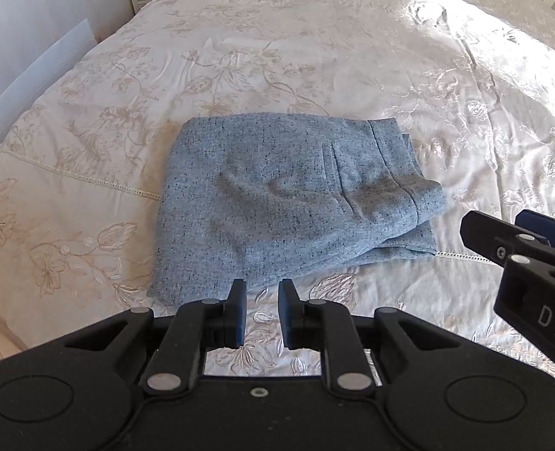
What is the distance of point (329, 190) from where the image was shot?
1.190 ft

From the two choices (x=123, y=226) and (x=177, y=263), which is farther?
(x=123, y=226)

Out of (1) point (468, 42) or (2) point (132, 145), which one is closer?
(2) point (132, 145)

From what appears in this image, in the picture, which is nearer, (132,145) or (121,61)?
(132,145)

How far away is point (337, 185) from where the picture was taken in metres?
0.368

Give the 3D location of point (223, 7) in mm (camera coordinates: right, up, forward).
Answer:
(-133, 555, 682)

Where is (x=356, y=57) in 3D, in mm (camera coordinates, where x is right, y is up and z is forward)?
(157, 322, 551)

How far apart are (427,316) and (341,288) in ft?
0.334

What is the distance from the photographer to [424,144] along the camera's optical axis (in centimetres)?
43.4

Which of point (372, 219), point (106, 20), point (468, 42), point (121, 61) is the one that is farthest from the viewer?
point (106, 20)

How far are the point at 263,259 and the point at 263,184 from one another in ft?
0.302

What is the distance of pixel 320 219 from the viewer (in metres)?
0.323

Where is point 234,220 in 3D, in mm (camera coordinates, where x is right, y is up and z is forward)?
(-47, 5, 360)

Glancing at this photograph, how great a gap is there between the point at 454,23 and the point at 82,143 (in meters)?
0.999

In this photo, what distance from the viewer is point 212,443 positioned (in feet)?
0.150

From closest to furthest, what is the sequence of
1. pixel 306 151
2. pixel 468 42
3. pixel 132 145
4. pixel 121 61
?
1. pixel 306 151
2. pixel 132 145
3. pixel 121 61
4. pixel 468 42

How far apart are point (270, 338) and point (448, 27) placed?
90.7 centimetres

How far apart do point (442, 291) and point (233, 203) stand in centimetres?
26.3

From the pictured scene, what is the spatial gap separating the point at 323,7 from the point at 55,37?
1209mm

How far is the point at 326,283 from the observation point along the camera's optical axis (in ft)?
1.126

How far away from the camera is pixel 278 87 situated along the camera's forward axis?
49.6cm

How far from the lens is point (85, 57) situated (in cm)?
60.1

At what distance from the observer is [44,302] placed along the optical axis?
0.317 meters
